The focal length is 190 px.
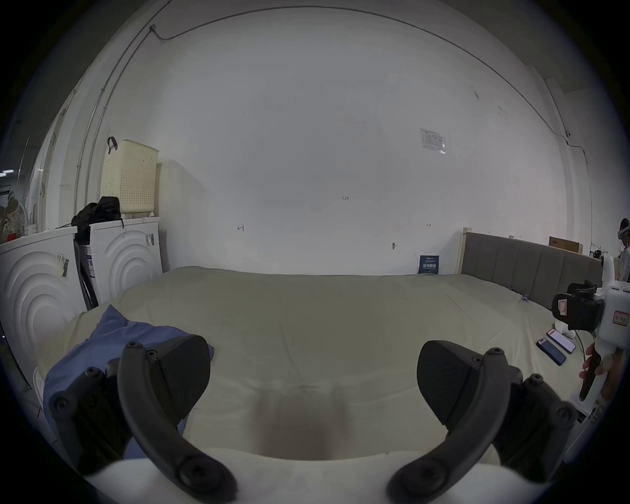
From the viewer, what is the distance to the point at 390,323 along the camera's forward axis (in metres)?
0.55

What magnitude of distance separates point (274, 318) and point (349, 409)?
37.4 cm

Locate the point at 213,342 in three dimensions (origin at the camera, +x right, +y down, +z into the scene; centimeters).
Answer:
(-26.5, 23.4, 40.2)

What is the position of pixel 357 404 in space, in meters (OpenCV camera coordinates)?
(0.077, 0.275, 0.258)

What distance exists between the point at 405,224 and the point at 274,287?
89.4cm

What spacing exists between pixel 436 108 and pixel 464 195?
2.398 feet

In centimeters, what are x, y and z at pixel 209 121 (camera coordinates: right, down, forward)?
(-72.8, -90.2, 93.0)

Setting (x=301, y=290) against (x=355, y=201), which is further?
(x=355, y=201)

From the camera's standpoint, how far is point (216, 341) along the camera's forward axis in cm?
41.1

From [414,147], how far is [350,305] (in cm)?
112.9

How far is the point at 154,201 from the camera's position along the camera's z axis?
3.265 feet

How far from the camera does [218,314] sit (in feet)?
1.80

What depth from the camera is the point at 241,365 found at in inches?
13.53

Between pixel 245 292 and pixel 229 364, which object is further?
pixel 245 292

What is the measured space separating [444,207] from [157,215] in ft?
6.87

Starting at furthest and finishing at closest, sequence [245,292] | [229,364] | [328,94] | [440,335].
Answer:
[328,94] → [245,292] → [440,335] → [229,364]

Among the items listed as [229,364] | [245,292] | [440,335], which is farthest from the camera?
[245,292]

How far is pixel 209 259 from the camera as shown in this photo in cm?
111.2

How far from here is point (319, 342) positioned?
45.5 centimetres

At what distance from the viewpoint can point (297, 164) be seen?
102.9cm

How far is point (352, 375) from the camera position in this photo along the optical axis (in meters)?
0.34

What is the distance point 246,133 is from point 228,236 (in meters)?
0.68

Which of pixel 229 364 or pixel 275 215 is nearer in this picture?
pixel 229 364
